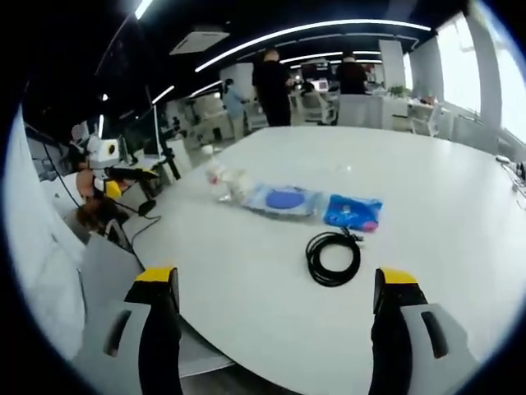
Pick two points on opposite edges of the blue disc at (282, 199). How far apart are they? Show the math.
Actual span ≈ 10.6 cm
Edge pixels: (265, 199), (304, 199)
Span in the image = 304 - 265 = 39 px
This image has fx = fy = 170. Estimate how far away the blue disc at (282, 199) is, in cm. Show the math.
Depth = focal length · actual span / span in the image = 170 · 10.6 / 39 = 46.2 cm
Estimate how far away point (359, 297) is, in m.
0.221
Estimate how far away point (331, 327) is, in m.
0.192
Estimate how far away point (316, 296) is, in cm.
24.5
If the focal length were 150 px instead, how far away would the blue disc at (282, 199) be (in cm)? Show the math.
Depth = focal length · actual span / span in the image = 150 · 10.6 / 39 = 40.8 cm
